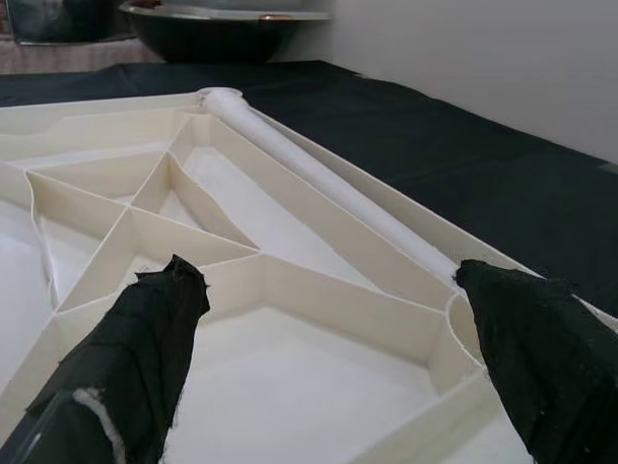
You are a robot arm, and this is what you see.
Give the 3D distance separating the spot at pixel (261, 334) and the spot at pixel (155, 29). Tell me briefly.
Estimated: 31 inches.
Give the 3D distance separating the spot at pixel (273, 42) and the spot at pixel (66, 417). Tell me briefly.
Estimated: 35 inches.
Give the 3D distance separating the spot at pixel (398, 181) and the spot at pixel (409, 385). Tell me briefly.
Estimated: 10 inches.
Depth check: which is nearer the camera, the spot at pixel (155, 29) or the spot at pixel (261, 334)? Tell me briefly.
The spot at pixel (261, 334), I think.
